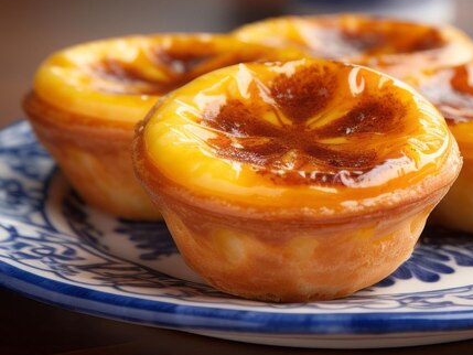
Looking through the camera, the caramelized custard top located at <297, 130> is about 43.7 cm away.
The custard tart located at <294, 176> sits 40.2 cm from the camera.
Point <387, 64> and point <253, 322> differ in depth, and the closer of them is point <253, 322>.
